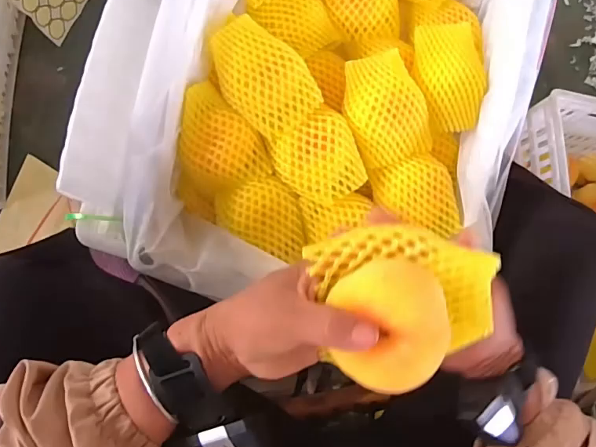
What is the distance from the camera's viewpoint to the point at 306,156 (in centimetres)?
46.2

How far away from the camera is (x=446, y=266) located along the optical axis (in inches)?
10.68

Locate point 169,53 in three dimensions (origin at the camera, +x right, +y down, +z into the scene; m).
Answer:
(-0.122, -0.151, 0.412)

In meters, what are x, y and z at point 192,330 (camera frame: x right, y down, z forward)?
(-0.066, 0.066, 0.286)

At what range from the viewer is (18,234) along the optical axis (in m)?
0.681

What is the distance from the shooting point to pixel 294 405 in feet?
1.768

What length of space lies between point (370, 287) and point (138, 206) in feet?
0.823

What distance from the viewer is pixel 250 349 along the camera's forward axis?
27.6 cm

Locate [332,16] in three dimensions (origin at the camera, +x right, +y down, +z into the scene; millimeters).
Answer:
(33, -225, 491)

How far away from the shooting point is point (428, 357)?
0.853ft

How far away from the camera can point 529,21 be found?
425 millimetres

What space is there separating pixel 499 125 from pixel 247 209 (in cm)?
27.0

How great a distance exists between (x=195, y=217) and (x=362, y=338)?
0.292 meters

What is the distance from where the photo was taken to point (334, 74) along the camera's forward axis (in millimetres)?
493

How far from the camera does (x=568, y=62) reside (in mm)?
923
